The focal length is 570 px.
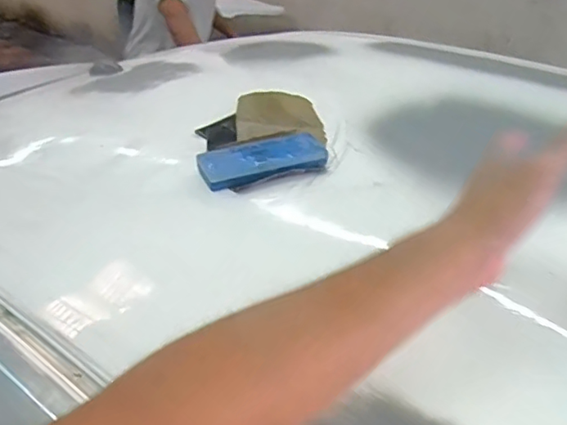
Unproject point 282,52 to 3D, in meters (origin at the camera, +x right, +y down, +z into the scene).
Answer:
(-0.001, -0.283, 1.012)

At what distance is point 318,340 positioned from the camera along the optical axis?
31.8 centimetres

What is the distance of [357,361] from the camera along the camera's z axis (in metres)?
0.338

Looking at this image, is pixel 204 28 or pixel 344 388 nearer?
pixel 344 388

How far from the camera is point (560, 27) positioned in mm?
2550

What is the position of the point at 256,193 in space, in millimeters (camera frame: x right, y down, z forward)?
(-29, -21, 620)

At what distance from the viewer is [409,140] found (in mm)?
727

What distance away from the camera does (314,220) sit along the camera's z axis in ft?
1.958

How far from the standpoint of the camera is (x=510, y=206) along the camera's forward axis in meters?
0.367

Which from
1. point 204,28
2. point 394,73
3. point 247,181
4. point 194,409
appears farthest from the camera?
point 204,28

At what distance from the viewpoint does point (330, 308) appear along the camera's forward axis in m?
0.327

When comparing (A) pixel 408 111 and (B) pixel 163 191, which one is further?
(A) pixel 408 111

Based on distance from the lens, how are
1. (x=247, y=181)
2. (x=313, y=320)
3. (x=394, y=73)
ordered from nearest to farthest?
(x=313, y=320)
(x=247, y=181)
(x=394, y=73)

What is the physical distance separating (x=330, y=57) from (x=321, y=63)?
3.2cm

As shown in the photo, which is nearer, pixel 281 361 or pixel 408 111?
pixel 281 361

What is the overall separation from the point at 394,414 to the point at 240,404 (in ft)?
0.511

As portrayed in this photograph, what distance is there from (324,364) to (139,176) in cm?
39.3

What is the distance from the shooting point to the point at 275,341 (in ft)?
1.005

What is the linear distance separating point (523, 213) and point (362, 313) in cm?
13.0

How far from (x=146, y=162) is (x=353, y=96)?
33.3 centimetres

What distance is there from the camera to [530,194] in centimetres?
37.0

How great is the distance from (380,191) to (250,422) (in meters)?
0.382

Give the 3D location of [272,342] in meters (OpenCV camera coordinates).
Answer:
(-0.006, 0.070, 0.305)
